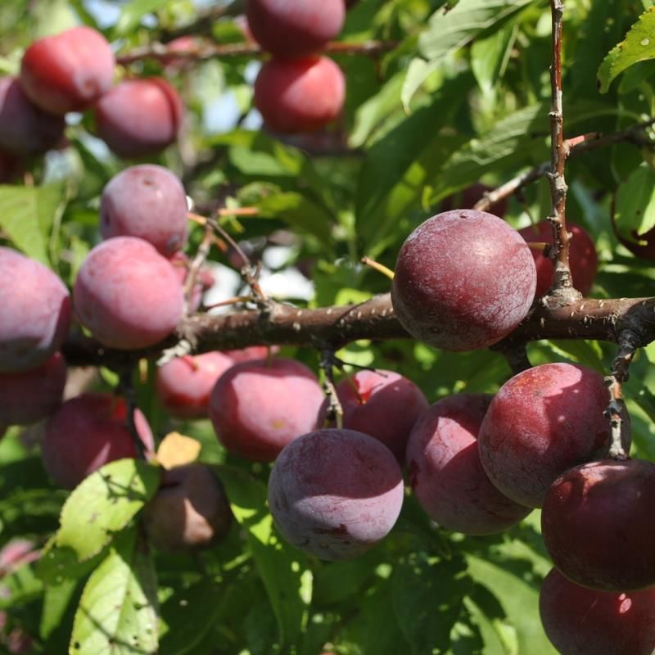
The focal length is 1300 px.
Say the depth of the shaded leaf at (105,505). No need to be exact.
0.45 m
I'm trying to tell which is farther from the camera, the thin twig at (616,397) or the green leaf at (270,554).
The green leaf
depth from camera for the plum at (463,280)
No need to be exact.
0.35 m
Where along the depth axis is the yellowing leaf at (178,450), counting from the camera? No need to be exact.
0.50 m
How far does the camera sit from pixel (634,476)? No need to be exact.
0.32 m
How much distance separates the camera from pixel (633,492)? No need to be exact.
0.32 m
